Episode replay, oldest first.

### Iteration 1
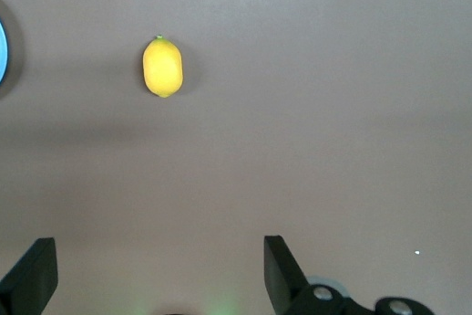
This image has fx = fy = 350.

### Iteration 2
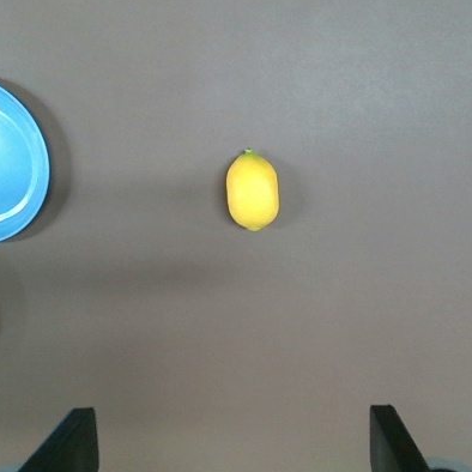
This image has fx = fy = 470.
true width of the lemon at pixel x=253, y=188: 59 mm
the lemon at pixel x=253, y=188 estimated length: 92 mm
